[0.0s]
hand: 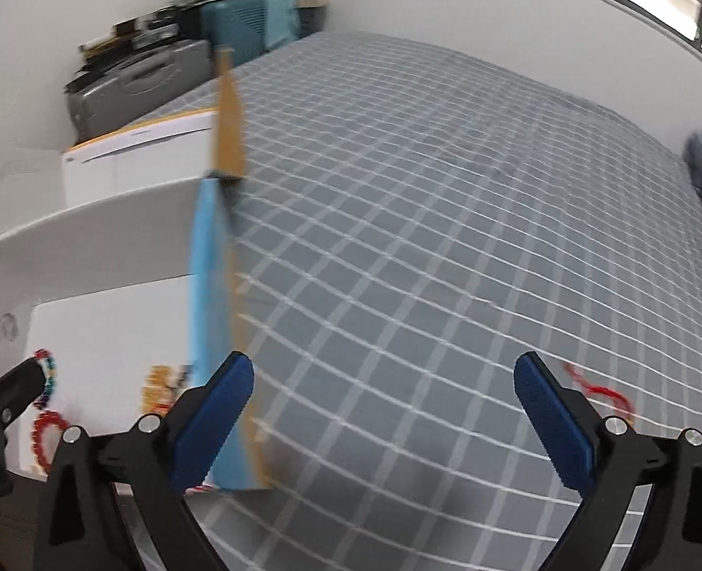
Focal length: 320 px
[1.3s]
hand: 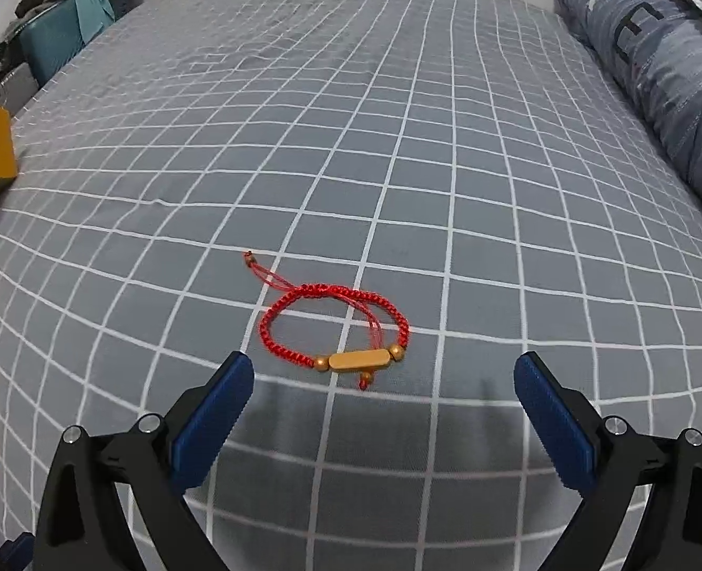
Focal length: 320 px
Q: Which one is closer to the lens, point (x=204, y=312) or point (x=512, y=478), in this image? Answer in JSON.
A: {"estimate": "point (x=512, y=478)"}
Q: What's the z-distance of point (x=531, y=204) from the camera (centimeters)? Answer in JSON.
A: {"estimate_cm": 22.1}
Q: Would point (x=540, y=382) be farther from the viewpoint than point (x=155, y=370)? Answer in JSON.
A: {"estimate": false}
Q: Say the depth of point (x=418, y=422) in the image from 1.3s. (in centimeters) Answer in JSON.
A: {"estimate_cm": 14.2}
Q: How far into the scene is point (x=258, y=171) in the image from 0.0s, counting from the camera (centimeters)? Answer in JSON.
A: {"estimate_cm": 46.4}
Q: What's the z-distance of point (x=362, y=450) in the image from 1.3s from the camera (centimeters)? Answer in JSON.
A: {"estimate_cm": 13.6}
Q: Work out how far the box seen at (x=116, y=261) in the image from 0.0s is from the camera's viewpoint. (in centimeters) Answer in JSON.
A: {"estimate_cm": 28.1}
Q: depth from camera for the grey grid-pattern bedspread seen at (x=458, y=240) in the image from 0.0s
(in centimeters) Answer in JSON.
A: {"estimate_cm": 39.0}
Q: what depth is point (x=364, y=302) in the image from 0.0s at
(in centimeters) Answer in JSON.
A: {"estimate_cm": 32.2}
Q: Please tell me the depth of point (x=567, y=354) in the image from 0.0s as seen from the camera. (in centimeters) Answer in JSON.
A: {"estimate_cm": 28.5}
